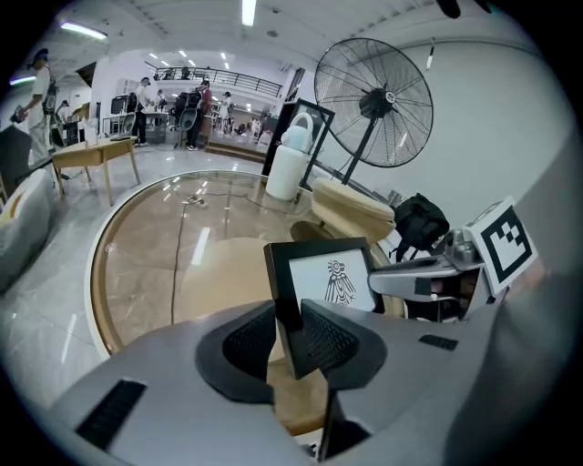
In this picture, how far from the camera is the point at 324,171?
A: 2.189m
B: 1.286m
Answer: A
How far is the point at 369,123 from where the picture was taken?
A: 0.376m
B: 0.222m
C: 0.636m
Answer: C
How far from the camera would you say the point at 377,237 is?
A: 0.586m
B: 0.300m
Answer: B
